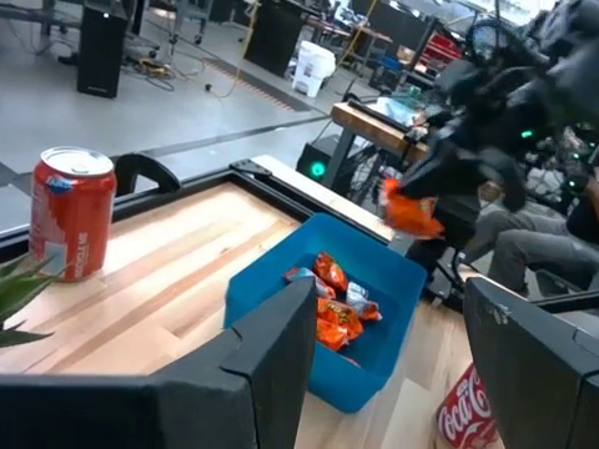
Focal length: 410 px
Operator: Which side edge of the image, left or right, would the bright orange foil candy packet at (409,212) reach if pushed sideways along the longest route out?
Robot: left
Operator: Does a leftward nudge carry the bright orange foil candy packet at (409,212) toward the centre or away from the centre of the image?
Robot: toward the centre
